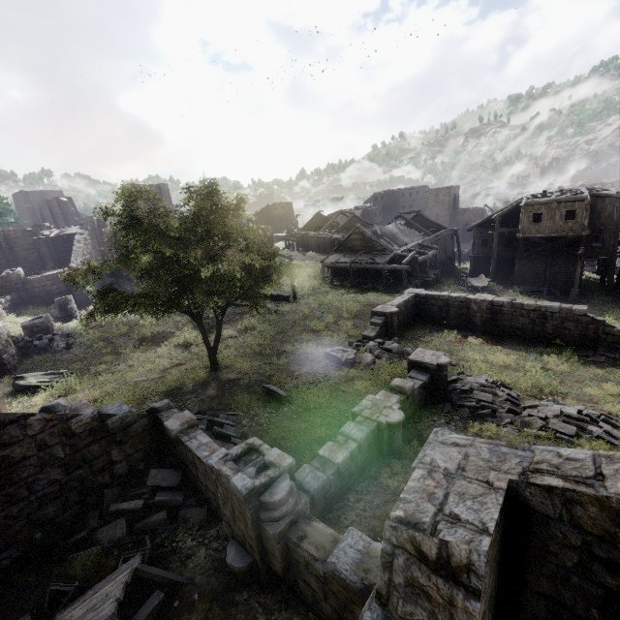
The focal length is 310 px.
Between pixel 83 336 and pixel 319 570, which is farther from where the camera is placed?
pixel 83 336

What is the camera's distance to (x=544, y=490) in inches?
100

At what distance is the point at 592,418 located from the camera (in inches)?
443

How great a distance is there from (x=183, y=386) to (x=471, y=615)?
15250 millimetres

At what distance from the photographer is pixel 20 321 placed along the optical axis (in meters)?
24.8

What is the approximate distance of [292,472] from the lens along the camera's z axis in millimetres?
6824

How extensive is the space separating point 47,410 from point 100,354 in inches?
529

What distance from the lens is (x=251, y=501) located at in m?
6.00

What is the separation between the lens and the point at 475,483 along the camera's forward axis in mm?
2709

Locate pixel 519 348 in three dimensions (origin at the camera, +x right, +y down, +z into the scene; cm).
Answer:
(1271, 232, 1878)

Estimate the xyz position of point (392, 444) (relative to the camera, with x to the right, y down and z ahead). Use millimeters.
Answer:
(2843, 4605, 10641)

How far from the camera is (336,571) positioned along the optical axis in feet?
16.5

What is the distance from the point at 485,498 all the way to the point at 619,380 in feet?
59.7

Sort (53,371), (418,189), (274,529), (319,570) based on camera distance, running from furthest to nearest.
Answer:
(418,189)
(53,371)
(274,529)
(319,570)

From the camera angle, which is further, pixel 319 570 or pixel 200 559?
pixel 200 559

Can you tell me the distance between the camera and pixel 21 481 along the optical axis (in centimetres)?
738

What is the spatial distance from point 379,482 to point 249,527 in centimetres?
481

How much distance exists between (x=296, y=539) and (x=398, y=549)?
4369 millimetres

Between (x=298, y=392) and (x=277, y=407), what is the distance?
4.30 feet

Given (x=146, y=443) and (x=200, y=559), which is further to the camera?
(x=146, y=443)

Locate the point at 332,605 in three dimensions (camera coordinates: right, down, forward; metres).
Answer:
(0.41, 5.36, 5.61)

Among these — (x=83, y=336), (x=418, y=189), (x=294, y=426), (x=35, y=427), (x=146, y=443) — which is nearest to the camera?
(x=35, y=427)

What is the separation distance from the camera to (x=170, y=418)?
9594 millimetres
